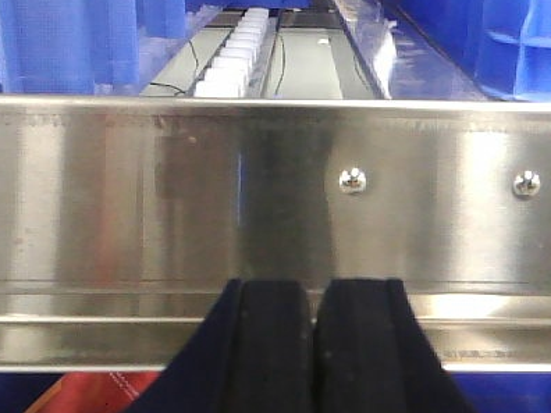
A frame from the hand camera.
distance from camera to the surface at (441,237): 24 cm
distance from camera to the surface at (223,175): 23 cm
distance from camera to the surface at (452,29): 36 cm
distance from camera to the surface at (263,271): 23 cm
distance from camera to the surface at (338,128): 22 cm
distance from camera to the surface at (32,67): 24 cm
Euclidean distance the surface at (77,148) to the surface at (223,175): 5 cm
